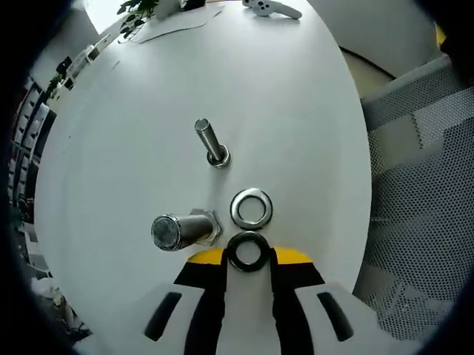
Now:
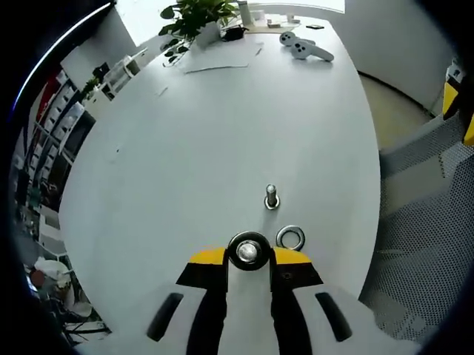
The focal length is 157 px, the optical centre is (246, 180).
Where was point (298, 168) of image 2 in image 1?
[256, 114]
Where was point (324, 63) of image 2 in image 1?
[290, 21]
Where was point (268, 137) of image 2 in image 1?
[218, 84]
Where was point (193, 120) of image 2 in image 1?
[138, 83]
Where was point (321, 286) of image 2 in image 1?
on the gripper
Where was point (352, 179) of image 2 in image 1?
[330, 127]
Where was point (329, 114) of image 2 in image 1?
[295, 60]
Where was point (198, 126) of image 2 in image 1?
[142, 87]
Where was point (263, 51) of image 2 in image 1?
[223, 13]
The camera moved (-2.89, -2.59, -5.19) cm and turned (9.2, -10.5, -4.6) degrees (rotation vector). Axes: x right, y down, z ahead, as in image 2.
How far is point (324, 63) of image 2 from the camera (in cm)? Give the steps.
In image 1: (290, 21)
Lens distortion: too large to triangulate
Depth ~ 32.1 cm
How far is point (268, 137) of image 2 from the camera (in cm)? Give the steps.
In image 1: (218, 84)
Lens distortion: too large to triangulate
Depth ~ 24.5 cm
